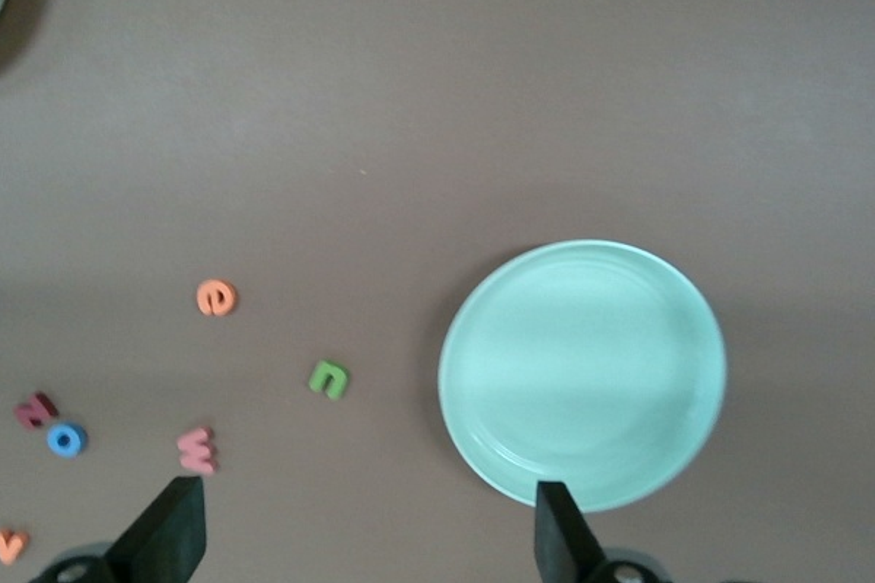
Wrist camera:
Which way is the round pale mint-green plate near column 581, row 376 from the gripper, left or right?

Right.

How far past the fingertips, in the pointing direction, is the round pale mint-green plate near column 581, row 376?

Approx. 24.3 cm.

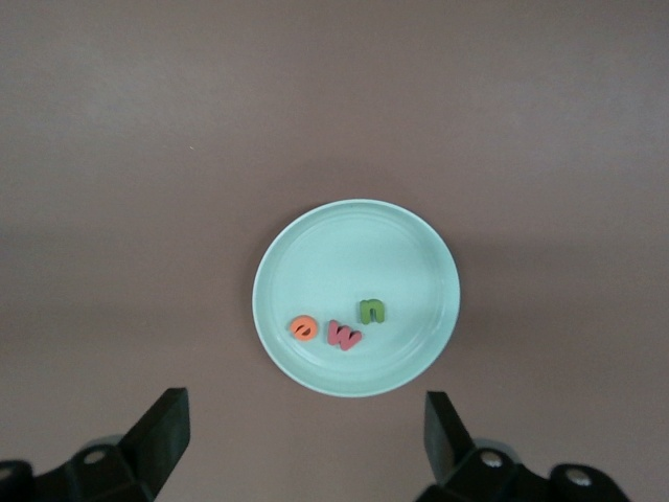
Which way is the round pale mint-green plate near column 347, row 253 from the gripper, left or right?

Right.

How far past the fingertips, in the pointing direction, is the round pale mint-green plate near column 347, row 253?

Approx. 23.4 cm.

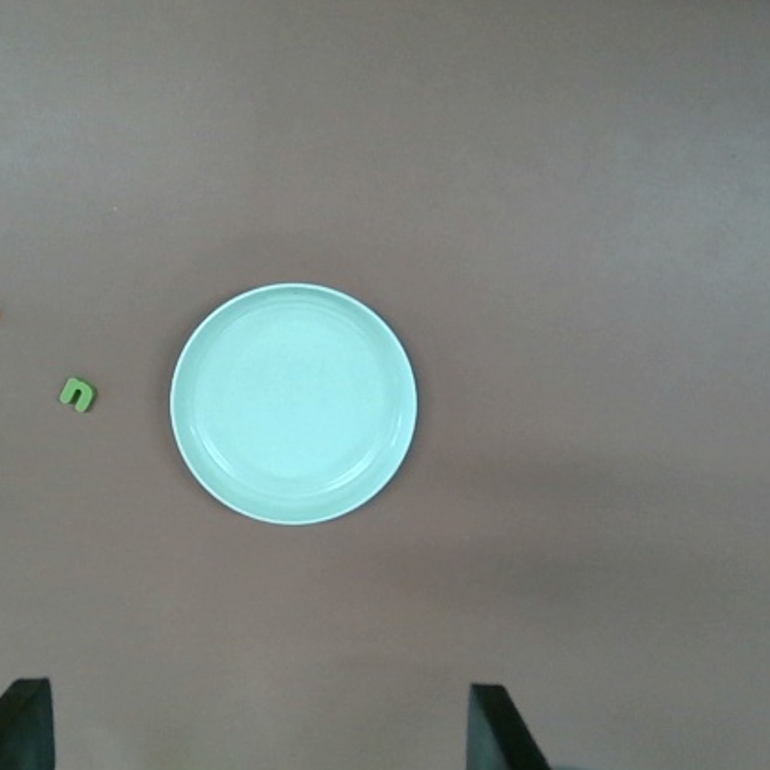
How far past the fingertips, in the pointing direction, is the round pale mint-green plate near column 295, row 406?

Approx. 43.3 cm.

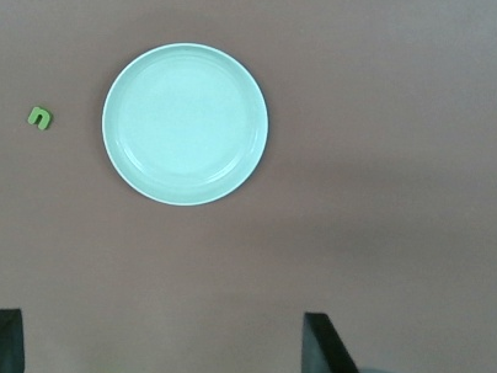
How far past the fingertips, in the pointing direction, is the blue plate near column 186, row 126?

Approx. 43.3 cm.

